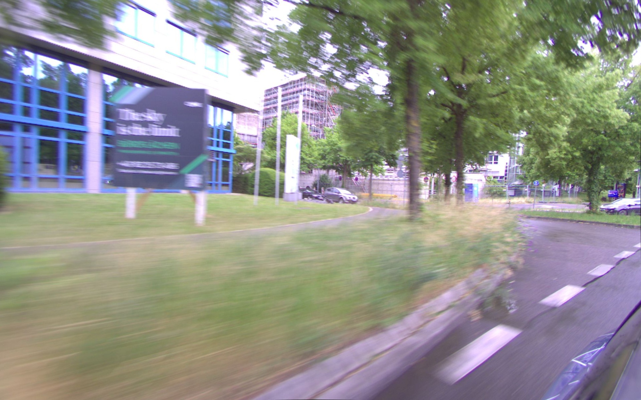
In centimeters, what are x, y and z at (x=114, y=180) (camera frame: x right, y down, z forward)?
(-622, -46, 1020)

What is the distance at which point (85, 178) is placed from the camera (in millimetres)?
17617

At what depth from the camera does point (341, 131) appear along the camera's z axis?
988cm

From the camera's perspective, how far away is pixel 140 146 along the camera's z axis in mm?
10113

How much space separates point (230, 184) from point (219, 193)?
9.08 metres

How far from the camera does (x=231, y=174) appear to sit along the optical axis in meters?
29.1

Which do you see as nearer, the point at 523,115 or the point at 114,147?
the point at 114,147

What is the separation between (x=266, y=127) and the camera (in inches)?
1483

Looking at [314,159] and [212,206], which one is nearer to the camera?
[212,206]

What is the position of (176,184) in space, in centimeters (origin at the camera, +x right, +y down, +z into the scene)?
(-426, -36, 1009)

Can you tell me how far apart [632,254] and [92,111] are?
2287 centimetres

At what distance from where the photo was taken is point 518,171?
63056mm

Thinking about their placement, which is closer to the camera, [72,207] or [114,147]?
[114,147]

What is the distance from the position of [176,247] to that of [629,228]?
19509mm

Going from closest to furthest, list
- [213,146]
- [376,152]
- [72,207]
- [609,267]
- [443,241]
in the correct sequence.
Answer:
1. [443,241]
2. [609,267]
3. [72,207]
4. [213,146]
5. [376,152]

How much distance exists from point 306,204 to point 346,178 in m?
34.0

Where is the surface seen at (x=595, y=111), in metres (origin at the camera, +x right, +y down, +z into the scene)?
(10.15, -2.95, 12.03)

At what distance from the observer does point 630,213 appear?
2107 centimetres

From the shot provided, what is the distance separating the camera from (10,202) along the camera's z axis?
10936 mm

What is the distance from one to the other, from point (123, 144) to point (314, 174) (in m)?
48.0

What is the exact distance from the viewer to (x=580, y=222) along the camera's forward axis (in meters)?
17.8

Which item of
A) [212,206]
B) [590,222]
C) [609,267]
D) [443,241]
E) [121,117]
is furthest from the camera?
[590,222]

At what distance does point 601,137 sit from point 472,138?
1038cm
